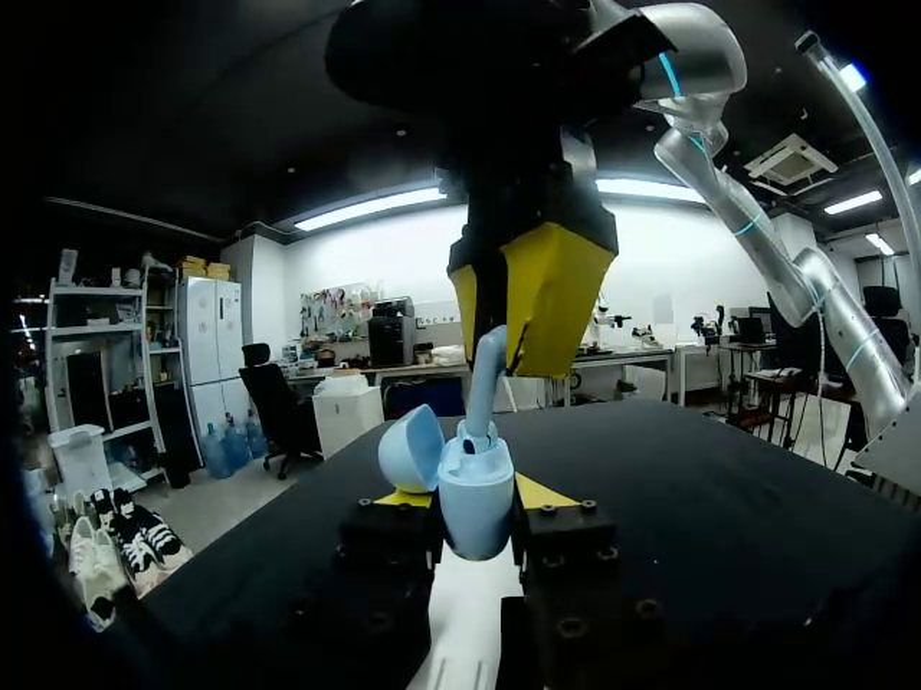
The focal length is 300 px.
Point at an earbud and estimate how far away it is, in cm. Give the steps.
Position in the image: (485, 377)
Opposite edges: (476, 437), (495, 328)
Size in pixels = sqrt((495 - 476)^2 + (437 - 328)^2) = 111 px
True size ≈ 3.3 cm
Distance = focal length * true size / size in pixels = 300 * 3.3 / 111 = 8.9 cm
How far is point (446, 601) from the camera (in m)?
0.155
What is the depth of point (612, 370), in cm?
298.8
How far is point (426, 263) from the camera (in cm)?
314.7
